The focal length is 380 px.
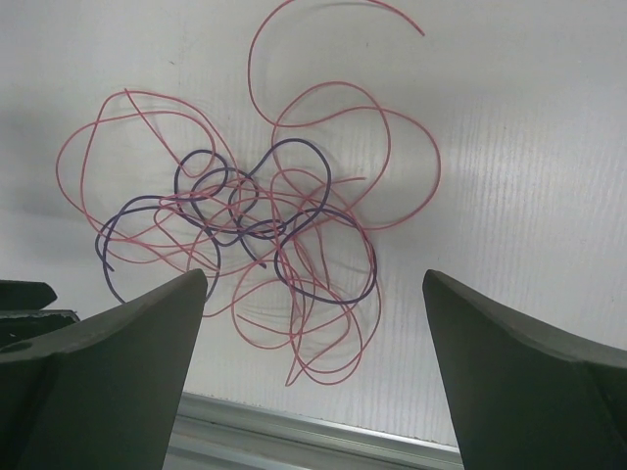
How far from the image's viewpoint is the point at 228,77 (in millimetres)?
235

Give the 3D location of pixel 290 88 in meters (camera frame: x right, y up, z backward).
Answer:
(-0.018, 0.087, -0.228)

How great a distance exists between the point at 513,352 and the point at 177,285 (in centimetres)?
9.8

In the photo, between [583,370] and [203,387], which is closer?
[583,370]

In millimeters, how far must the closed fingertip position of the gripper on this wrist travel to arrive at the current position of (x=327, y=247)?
87

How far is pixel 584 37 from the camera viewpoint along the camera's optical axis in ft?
0.638

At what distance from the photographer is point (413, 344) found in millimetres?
234

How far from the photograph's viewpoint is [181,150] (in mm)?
248

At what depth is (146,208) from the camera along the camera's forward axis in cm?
26.0

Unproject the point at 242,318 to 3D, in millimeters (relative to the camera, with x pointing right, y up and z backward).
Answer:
(-53, -58, -258)

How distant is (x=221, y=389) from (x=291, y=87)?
212 millimetres

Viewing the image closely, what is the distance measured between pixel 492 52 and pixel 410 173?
0.076 metres

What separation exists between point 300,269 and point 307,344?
0.167ft

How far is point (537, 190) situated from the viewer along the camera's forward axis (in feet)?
0.669

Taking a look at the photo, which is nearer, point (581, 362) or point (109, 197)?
point (581, 362)

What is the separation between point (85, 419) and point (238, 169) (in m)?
0.186

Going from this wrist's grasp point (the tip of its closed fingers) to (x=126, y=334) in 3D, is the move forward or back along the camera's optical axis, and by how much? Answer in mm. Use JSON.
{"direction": "back", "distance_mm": 61}

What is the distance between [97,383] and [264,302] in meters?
0.176

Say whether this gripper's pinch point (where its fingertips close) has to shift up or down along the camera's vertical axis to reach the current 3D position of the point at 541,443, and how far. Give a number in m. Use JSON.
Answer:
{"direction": "down", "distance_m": 0.024}

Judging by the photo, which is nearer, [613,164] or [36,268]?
[613,164]

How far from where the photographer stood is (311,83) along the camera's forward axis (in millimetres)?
225

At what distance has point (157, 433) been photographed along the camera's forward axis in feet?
0.345

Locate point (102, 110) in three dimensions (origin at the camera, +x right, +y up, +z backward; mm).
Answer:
(-149, 84, -256)

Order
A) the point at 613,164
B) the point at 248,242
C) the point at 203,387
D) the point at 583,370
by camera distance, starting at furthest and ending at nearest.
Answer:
the point at 203,387 → the point at 248,242 → the point at 613,164 → the point at 583,370

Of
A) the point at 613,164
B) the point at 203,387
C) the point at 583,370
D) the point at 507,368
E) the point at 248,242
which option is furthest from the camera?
the point at 203,387

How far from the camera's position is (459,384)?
4.46 inches

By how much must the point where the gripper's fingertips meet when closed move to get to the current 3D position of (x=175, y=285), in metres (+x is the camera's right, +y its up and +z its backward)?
(-0.046, 0.001, 0.027)
